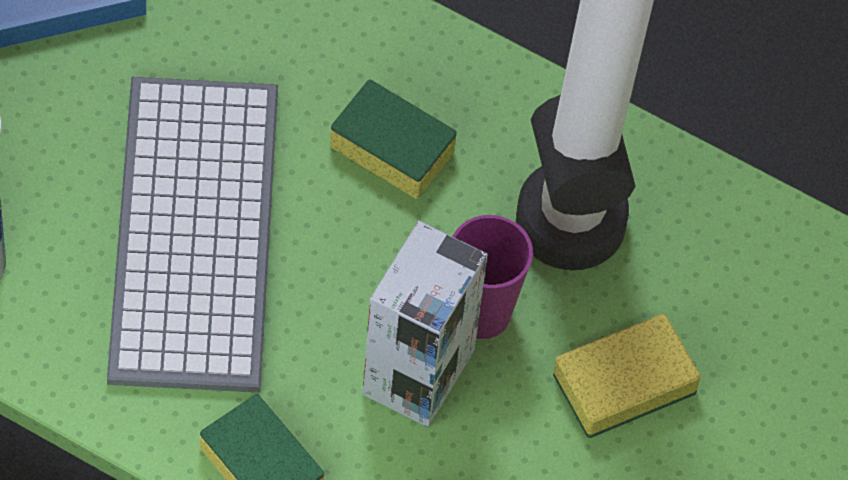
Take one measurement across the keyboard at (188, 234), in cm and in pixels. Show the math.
Actual size: about 12.8 cm
Edges: (119, 230), (268, 239)
Apparent size = sqrt((268 - 119)^2 + (239 - 230)^2) = 149 px
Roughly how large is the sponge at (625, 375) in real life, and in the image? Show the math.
Actual size: about 11.0 cm
Edges: (567, 399), (686, 351)
Apparent size = sqrt((686 - 567)^2 + (399 - 351)^2) = 128 px
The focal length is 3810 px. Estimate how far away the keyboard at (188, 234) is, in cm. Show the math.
Depth = focal length * actual size / apparent size = 3810 * 12.8 / 149 = 327.3 cm
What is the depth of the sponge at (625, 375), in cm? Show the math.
Depth = focal length * actual size / apparent size = 3810 * 11.0 / 128 = 327.4 cm
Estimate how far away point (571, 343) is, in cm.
326.8
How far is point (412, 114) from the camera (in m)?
3.330
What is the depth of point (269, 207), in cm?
330.3
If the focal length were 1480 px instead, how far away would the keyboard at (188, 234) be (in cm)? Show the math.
Depth = focal length * actual size / apparent size = 1480 * 12.8 / 149 = 127.1 cm
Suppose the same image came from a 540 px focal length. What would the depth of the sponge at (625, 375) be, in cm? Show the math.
Depth = focal length * actual size / apparent size = 540 * 11.0 / 128 = 46.4 cm
